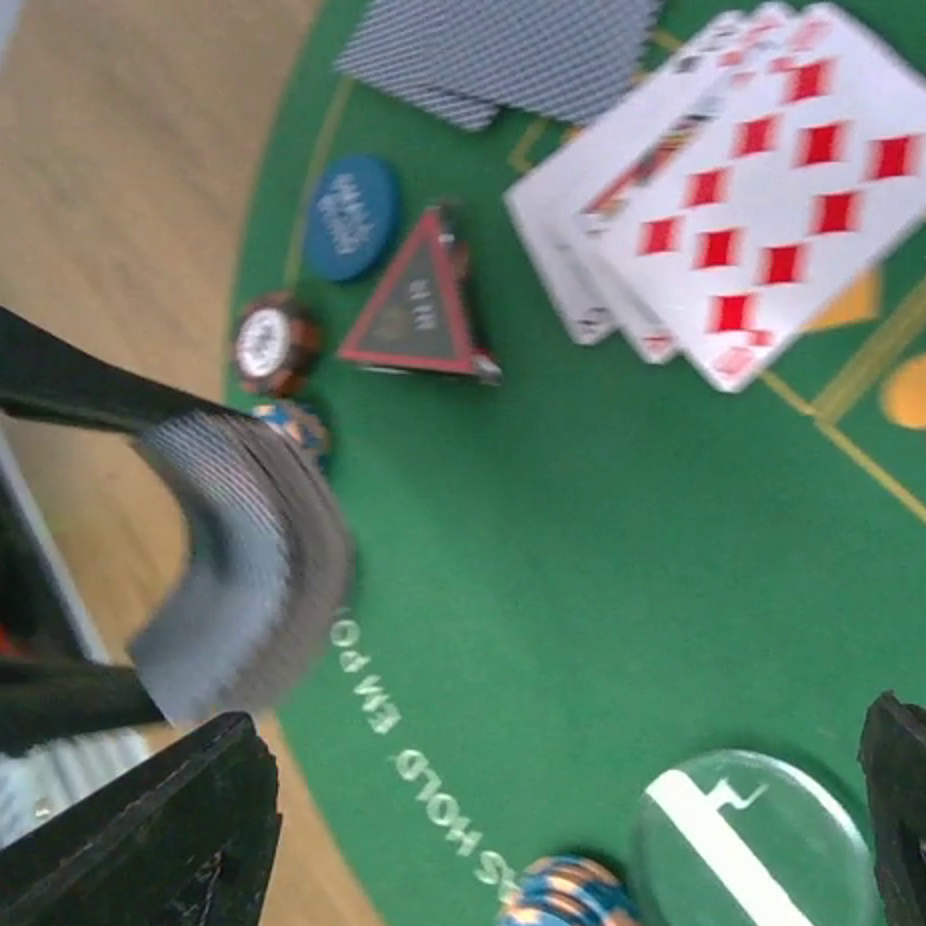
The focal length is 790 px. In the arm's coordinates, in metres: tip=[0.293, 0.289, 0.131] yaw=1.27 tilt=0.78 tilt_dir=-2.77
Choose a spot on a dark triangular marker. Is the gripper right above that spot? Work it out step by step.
Dark triangular marker: pixel (415, 325)
Going straight down, the gripper lands at: (819, 663)
Error right in the image ≈ -0.123 m
Error up in the image ≈ 0.106 m
Image right, in the arm's axes = (cos(yaw), sin(yaw)) = (cos(1.27), sin(1.27)) = (0.296, 0.955)
Image up, in the arm's axes = (-sin(yaw), cos(yaw)) = (-0.955, 0.296)
Move = error right × image right + error up × image up = -0.123 × (0.296, 0.955) + 0.106 × (-0.955, 0.296) = (-0.138, -0.086) m
Goal = tip + move = (0.293, 0.289) + (-0.138, -0.086) = (0.155, 0.203) m
Length of the move = √((-0.138)² + (-0.086)²) = 0.163 m
Lined up (within 0.02 m)? 0.163 ≥ 0.02, so no
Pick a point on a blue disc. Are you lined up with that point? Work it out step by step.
Blue disc: pixel (353, 215)
Going straight down, the gripper lands at: (819, 663)
Error right in the image ≈ -0.159 m
Error up in the image ≈ 0.156 m
Image right, in the arm's axes = (cos(yaw), sin(yaw)) = (cos(1.27), sin(1.27)) = (0.296, 0.955)
Image up, in the arm's axes = (-sin(yaw), cos(yaw)) = (-0.955, 0.296)
Move = error right × image right + error up × image up = -0.159 × (0.296, 0.955) + 0.156 × (-0.955, 0.296) = (-0.196, -0.106) m
Goal = tip + move = (0.293, 0.289) + (-0.196, -0.106) = (0.097, 0.183) m
Length of the move = √((-0.196)² + (-0.106)²) = 0.223 m
Lined up (within 0.02 m)? 0.223 ≥ 0.02, so no
